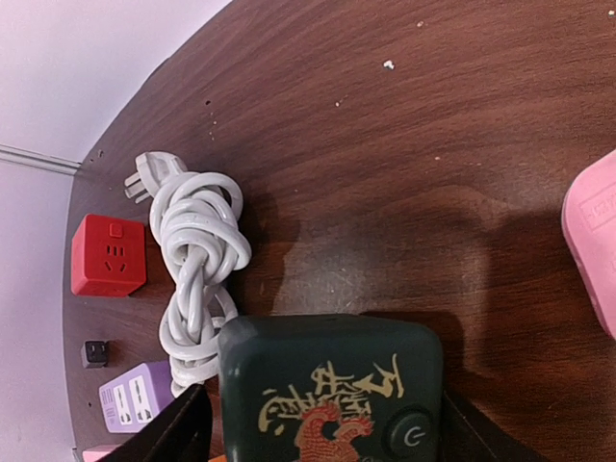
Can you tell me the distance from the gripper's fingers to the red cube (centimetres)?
The red cube is located 22.5 centimetres from the end effector's fingertips.

